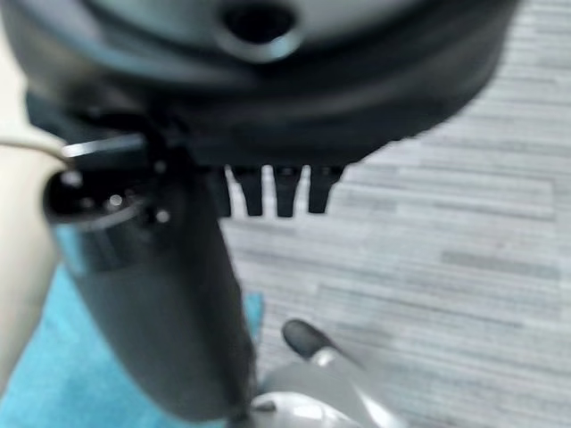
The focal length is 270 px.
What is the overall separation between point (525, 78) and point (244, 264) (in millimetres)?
852

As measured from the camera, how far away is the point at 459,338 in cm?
52.4

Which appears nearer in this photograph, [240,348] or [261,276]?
[240,348]

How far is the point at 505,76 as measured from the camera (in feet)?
2.258

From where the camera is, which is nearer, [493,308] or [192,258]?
[192,258]

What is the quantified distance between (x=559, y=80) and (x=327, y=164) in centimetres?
95.2

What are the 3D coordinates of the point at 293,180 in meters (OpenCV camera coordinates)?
(0.004, -0.018, 0.114)

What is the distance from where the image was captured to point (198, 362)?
0.079 meters

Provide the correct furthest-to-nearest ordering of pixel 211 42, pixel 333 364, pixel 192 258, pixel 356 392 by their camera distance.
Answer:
1. pixel 333 364
2. pixel 356 392
3. pixel 192 258
4. pixel 211 42

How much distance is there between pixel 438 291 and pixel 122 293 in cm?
62.3

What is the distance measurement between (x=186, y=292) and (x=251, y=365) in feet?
0.146

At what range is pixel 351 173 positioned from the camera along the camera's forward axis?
68.6cm

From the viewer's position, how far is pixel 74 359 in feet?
1.181

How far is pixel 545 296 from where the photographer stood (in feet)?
1.698

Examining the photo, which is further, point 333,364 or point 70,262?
point 333,364

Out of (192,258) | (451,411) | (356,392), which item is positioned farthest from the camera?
(451,411)

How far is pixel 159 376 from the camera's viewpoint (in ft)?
0.260

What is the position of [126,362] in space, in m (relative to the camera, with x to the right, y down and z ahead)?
(-0.045, 0.040, 0.077)

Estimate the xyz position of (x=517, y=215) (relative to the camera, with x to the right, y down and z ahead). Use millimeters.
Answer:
(501, -15, 577)

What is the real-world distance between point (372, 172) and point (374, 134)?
65.6 cm

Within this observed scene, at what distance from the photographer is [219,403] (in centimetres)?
9.2

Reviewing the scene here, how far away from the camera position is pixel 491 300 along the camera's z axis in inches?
21.06

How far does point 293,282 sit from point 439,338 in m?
0.312
